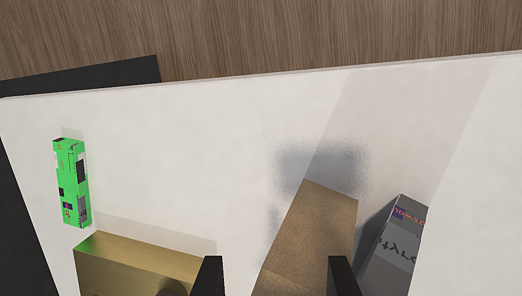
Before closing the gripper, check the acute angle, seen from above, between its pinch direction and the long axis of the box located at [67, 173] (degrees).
83
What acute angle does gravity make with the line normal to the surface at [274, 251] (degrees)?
90
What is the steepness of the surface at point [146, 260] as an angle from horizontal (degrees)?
90
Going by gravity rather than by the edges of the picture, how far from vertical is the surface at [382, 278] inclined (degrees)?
0
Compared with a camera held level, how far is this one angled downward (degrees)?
63
